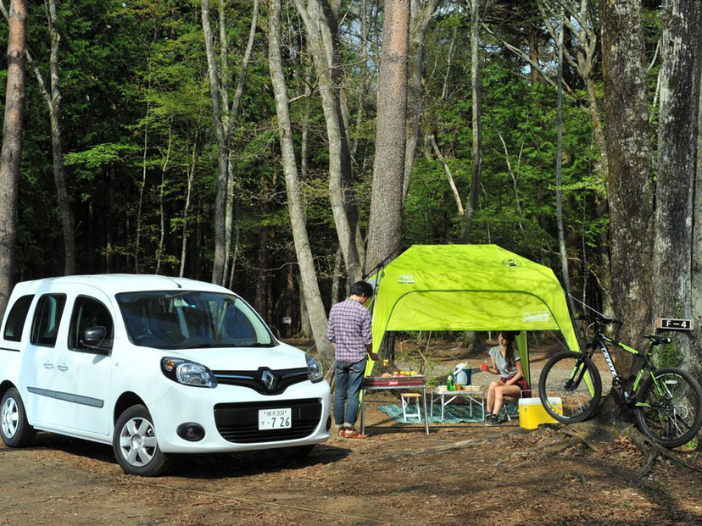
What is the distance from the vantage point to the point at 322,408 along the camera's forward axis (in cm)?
800

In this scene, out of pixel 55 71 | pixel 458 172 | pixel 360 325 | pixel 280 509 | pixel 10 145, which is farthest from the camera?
pixel 458 172

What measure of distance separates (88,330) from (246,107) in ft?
81.7

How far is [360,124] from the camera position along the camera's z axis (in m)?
25.3

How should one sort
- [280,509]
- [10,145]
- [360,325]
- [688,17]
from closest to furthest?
[280,509], [688,17], [360,325], [10,145]

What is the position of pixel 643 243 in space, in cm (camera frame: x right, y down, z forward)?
(276, -18, 822)

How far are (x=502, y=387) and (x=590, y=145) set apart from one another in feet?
52.8

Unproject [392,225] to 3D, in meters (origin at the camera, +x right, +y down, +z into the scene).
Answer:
(0.66, -0.60, 14.04)

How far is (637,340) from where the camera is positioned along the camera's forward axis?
26.8 feet

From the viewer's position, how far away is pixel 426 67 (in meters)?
30.0

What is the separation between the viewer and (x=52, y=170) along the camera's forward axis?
95.8ft

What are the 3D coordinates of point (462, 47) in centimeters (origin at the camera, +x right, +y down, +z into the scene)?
(393, -761, 3071)

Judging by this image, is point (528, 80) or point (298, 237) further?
point (528, 80)

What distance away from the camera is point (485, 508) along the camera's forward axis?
19.8 feet

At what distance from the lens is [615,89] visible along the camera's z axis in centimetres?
834

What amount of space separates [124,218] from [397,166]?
2610cm

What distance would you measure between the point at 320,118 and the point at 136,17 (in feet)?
29.9

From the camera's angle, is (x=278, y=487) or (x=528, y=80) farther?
(x=528, y=80)

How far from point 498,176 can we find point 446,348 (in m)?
5.86

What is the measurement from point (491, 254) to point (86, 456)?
6.56 meters

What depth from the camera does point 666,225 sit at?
26.5ft

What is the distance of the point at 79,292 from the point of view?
342 inches

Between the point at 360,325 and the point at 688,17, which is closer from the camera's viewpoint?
the point at 688,17
